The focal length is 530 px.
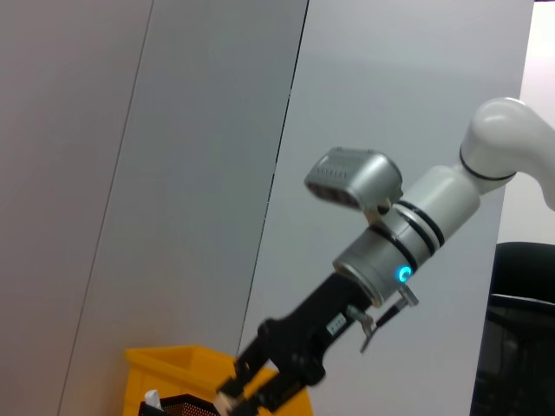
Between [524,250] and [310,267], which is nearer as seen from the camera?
[310,267]

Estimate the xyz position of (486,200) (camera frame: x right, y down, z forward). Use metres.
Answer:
(0.354, -0.016, 0.878)

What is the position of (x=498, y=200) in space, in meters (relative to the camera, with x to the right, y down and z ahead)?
(0.372, -0.016, 0.874)

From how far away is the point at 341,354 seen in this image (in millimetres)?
910

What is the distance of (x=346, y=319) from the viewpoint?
0.463 meters

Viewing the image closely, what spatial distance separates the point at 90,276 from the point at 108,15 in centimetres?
29.2

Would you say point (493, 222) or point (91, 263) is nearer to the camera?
point (91, 263)

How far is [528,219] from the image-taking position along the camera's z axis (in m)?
2.112

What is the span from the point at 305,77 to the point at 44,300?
2.071 feet

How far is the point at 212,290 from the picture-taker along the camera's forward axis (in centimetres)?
85.3

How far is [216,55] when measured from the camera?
2.533 ft

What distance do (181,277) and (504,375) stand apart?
58.12 inches

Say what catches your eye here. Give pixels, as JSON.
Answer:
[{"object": "trash can", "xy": [174, 363]}]

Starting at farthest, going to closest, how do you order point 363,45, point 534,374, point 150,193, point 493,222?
point 534,374 > point 363,45 > point 493,222 > point 150,193

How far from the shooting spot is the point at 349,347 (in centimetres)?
90.8

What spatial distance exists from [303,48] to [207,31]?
303 millimetres

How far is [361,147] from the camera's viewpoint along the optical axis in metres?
0.950

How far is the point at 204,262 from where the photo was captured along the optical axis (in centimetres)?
81.8
